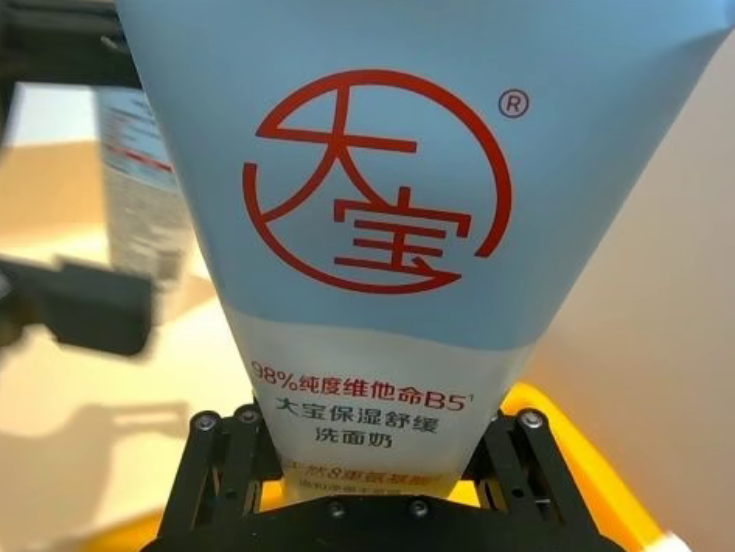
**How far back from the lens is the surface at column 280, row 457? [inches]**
5.6 inches

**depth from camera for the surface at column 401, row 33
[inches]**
2.8 inches

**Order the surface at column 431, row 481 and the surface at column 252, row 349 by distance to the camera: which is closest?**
The surface at column 252, row 349

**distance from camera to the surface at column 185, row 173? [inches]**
3.6 inches

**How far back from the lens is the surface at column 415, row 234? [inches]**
3.5 inches

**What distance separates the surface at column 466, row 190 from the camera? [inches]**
3.3 inches

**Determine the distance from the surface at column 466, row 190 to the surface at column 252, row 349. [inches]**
2.1 inches

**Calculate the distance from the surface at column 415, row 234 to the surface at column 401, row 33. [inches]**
1.1 inches

